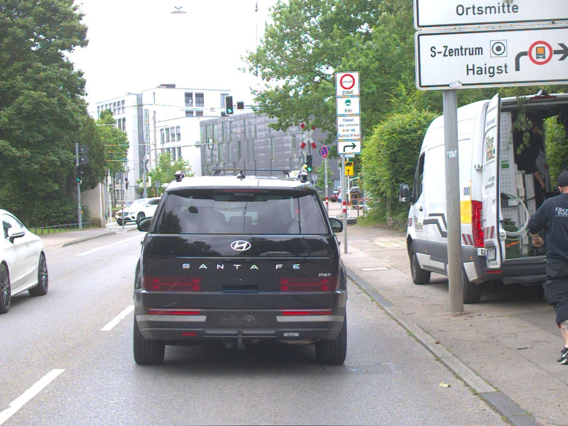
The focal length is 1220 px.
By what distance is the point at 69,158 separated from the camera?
169 ft

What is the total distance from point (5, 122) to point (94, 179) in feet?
47.1

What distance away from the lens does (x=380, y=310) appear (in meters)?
16.5

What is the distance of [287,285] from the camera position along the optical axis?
9795 millimetres

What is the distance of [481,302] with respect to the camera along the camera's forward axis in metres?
15.0

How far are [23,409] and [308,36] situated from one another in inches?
1813

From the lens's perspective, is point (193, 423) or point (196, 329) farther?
point (196, 329)

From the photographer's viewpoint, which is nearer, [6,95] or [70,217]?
[6,95]

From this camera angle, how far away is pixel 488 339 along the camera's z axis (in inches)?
493

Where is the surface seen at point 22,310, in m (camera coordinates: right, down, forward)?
(-3.49, 1.29, 16.17)

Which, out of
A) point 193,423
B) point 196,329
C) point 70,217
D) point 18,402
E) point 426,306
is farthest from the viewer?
point 70,217

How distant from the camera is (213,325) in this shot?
379 inches

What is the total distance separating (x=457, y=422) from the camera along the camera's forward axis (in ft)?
27.3

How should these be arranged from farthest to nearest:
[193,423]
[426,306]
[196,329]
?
[426,306] > [196,329] > [193,423]

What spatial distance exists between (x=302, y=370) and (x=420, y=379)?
1029mm

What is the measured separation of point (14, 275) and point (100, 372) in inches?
232

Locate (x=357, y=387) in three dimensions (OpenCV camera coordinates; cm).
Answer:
(60, 141, 993)

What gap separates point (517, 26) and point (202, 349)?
6208 mm

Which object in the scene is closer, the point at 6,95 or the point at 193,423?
the point at 193,423

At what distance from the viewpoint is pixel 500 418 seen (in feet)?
27.7

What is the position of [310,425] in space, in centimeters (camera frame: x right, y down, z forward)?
(18, 142, 819)

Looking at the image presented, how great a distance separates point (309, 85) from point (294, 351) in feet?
141

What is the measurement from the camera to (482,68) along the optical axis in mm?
14537
